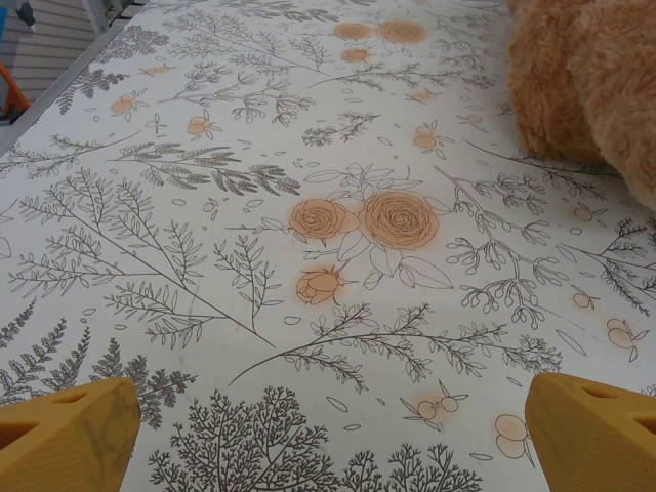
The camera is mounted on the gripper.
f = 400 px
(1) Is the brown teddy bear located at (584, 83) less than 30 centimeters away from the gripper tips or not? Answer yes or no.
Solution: Yes.
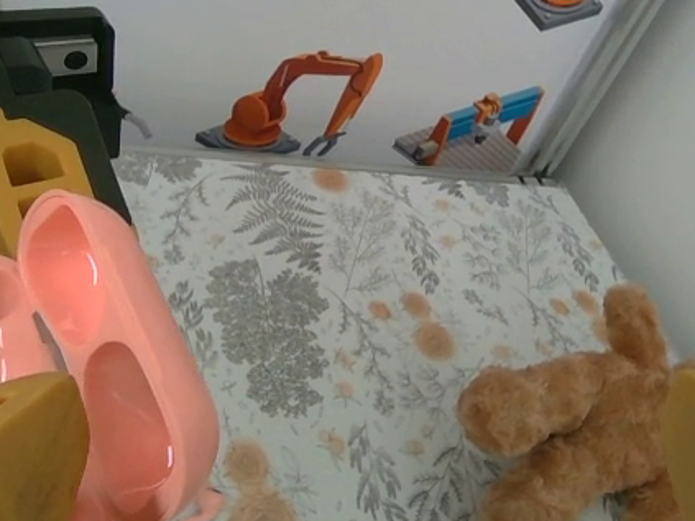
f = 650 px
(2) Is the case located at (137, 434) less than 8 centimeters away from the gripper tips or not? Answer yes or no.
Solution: Yes.
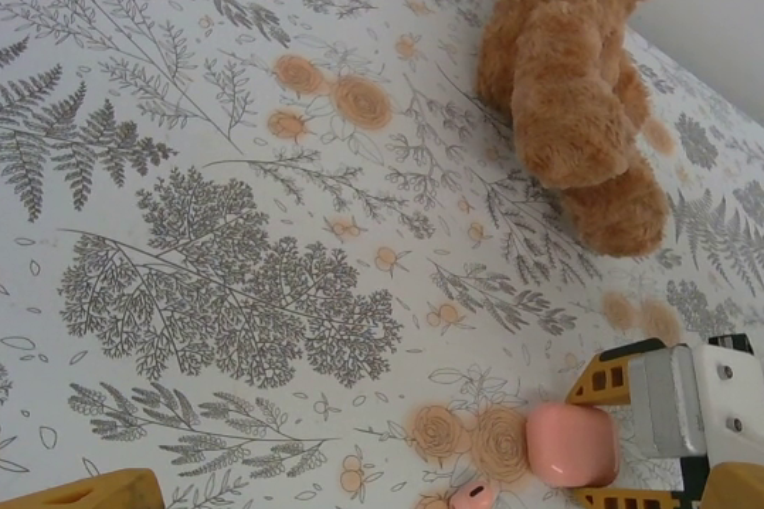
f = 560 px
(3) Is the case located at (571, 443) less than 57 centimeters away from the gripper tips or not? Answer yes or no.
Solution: Yes.
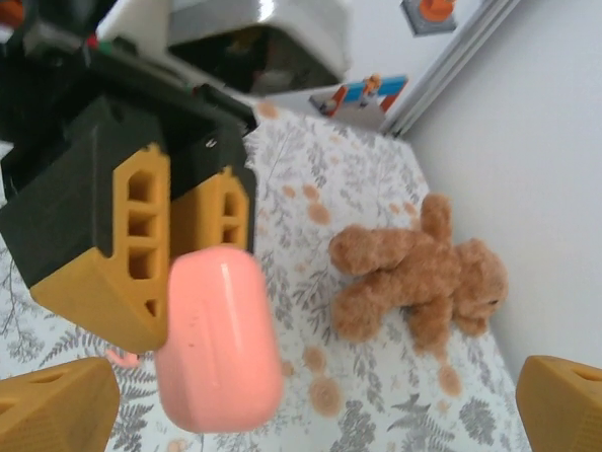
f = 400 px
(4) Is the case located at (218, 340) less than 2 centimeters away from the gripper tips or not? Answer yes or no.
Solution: No.
